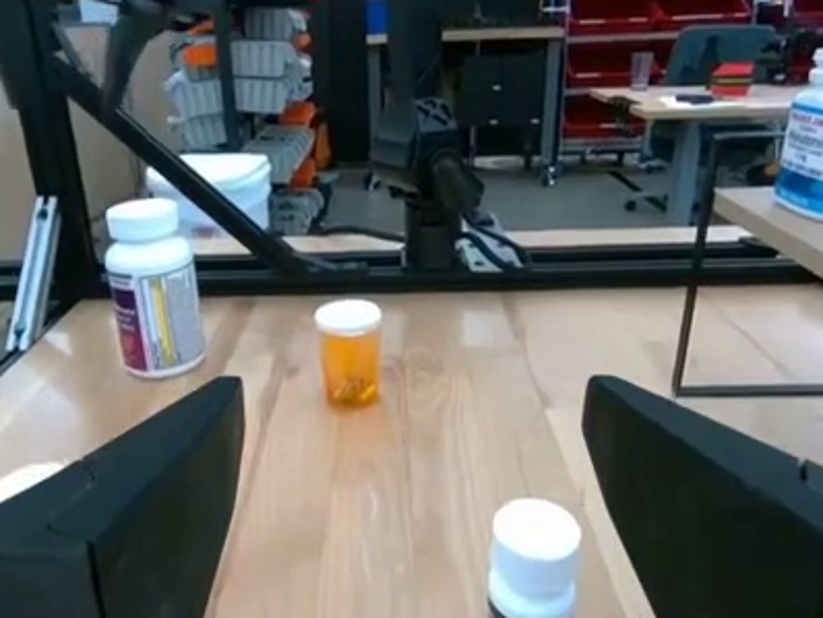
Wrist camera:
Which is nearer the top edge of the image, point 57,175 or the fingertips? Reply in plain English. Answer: Point 57,175 is closer to the top edge than the fingertips.
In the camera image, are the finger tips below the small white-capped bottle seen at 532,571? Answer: No.
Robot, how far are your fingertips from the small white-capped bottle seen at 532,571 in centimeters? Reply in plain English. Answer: About 17.3 centimeters from the small white-capped bottle seen at 532,571.
